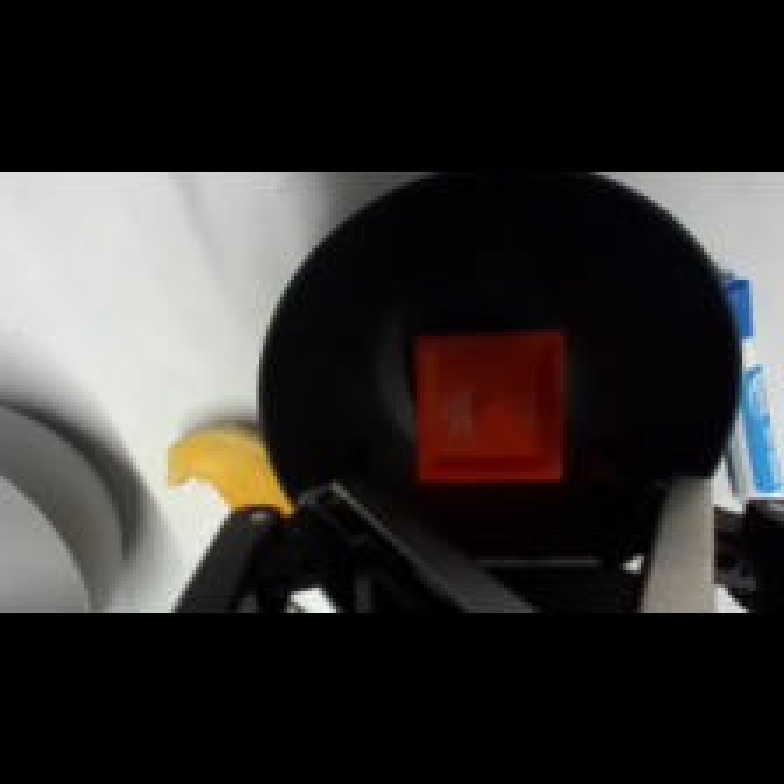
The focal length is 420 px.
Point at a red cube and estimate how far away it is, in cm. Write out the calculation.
Position in the image: (491, 407)
Endpoints: (488, 334), (488, 481)
Size in pixels = 481 − 334 = 147 px
Real size ≈ 5.9 cm
Depth = focal length × real size ÷ size in pixels = 420 × 5.9 ÷ 147 = 16.9 cm
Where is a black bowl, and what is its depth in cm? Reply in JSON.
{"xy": [334, 351], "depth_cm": 18.3}
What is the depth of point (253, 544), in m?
0.092
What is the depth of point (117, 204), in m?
0.193
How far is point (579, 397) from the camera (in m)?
0.202
